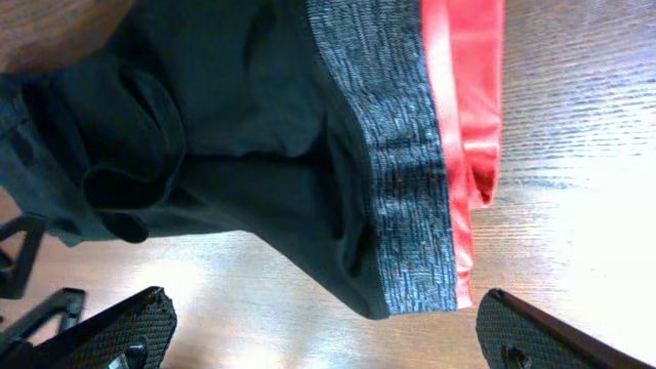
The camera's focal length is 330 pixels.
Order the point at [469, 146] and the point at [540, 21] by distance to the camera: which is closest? the point at [540, 21]
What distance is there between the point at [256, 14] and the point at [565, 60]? approximately 141 millimeters
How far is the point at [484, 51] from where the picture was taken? approximately 149 millimeters
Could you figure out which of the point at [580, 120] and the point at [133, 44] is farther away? the point at [133, 44]
